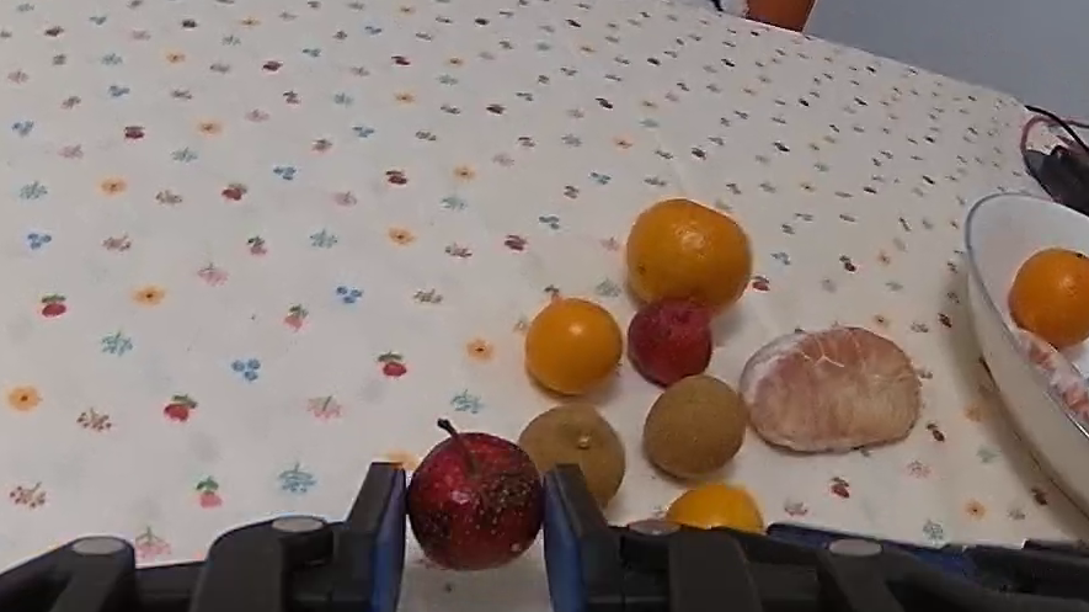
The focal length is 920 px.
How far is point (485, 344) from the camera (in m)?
0.249
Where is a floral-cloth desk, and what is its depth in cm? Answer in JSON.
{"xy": [60, 211], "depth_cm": 24.3}
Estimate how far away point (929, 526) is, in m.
0.235
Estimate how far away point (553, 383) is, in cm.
23.4
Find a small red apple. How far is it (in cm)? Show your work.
Pixel: (475, 500)
Edges: (458, 571), (492, 434)
Apparent size = √((492 - 458)² + (571 - 434)²) = 141 px
Actual size ≈ 2.5 cm
Distance from the camera = focal length × actual size / apparent size = 920 × 2.5 / 141 = 16.3 cm
